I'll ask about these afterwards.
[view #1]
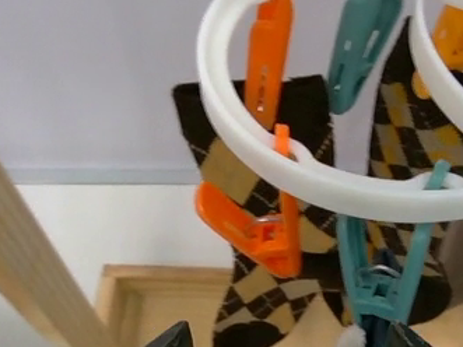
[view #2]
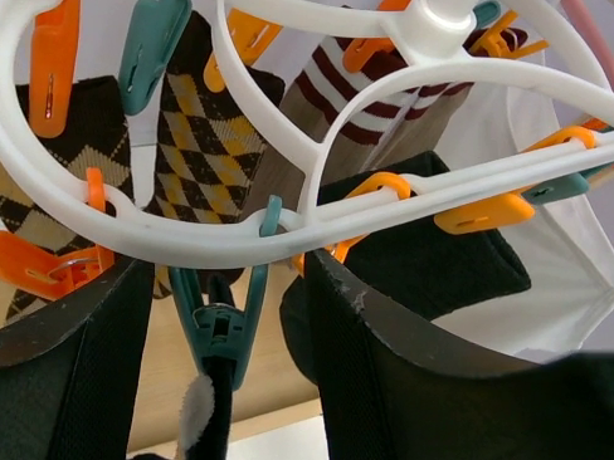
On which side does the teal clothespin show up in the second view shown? left
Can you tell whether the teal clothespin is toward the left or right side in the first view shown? right
